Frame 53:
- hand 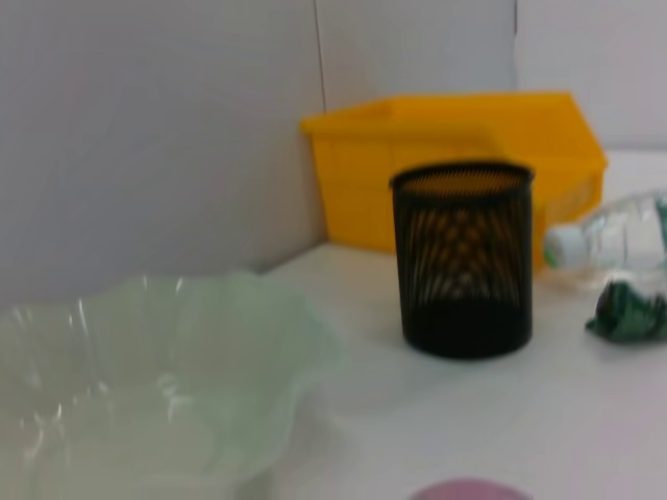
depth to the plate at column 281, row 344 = 35.4 centimeters.
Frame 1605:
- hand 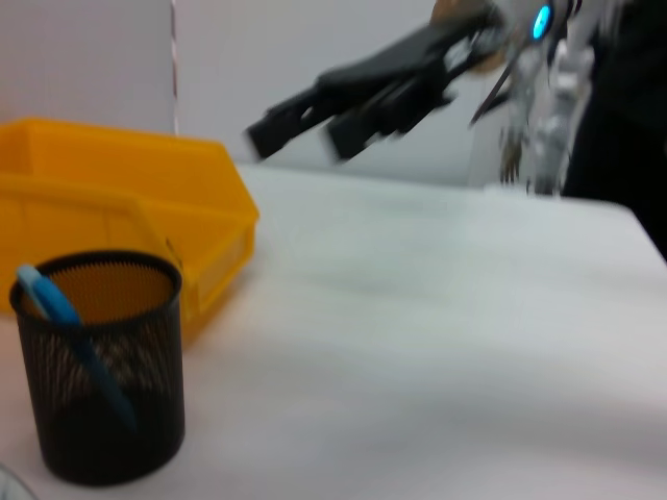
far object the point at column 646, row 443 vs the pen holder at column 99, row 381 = The point at column 646, row 443.
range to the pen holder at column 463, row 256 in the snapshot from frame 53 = 35.2 centimeters.
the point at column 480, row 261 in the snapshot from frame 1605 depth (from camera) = 62.3 centimeters.
